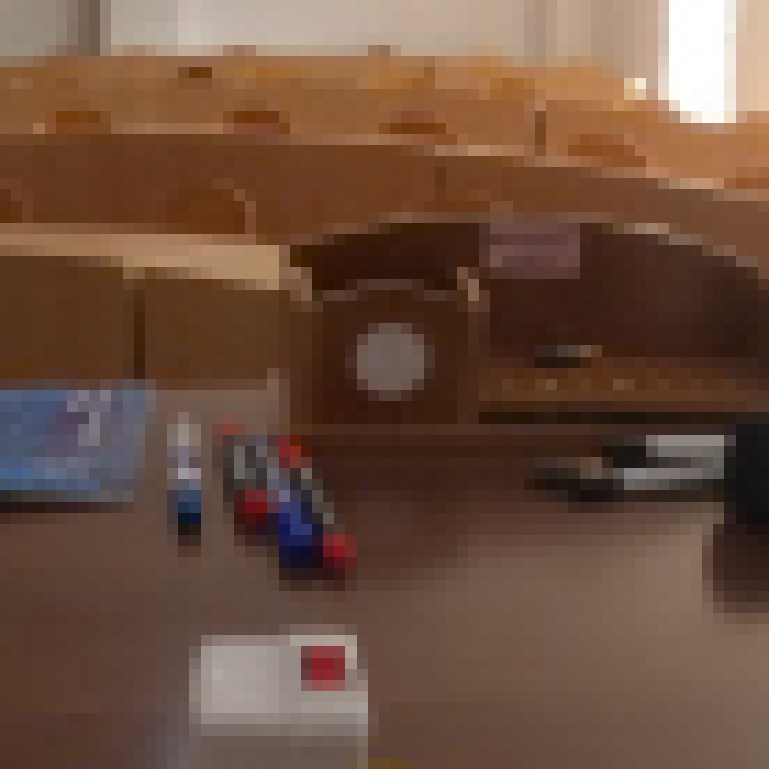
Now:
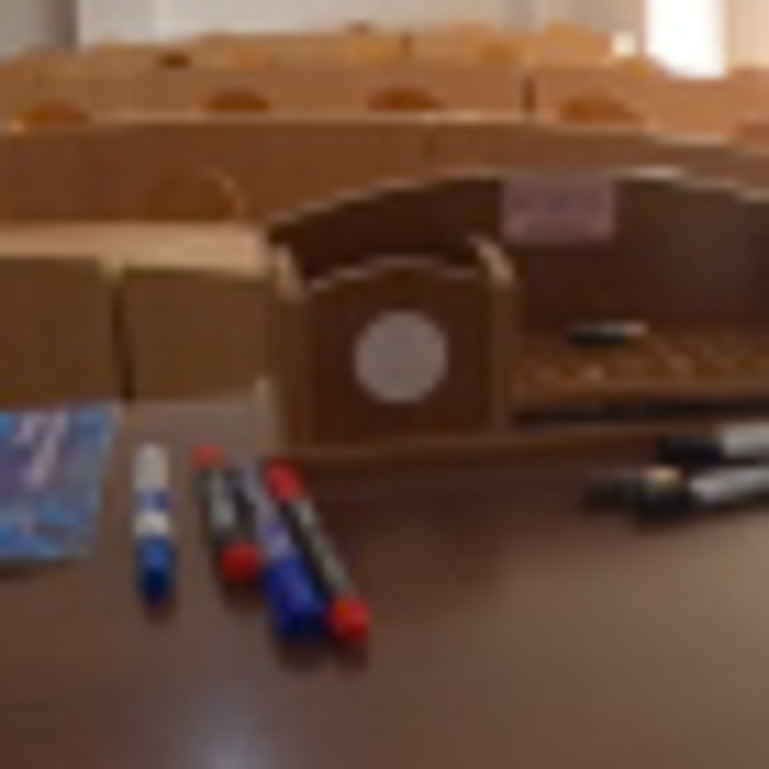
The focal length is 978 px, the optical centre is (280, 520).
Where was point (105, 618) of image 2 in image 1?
[145, 546]
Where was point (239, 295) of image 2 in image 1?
[253, 304]
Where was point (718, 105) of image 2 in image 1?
[723, 152]
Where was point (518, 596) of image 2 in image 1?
[470, 549]
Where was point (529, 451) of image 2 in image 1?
[491, 444]
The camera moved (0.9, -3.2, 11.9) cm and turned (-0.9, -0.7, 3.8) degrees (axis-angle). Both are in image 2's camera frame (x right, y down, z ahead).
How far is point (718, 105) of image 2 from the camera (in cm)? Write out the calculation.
In image 1: (723, 152)
Lens distortion: too large to triangulate
Depth by eye ≈ 322.4 cm
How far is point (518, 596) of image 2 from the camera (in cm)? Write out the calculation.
In image 1: (470, 549)
Lens distortion: small
Corrected for the turn = (470, 549) rotated by (0.9, 0.7, -3.8) degrees = (483, 521)
Disparity in y = 521 − 596 = -75 px
Pixels from centre = 521 − 520 = 1 px
Depth = (focal length × move down − pixels from centre × move ahead) ÷ disparity = (978 × (-3.2) − 1 × 11.9) ÷ (-75) = (-3129.6 − 11.9) ÷ (-75) = -3141.5 ÷ (-75) = 41.9 cm
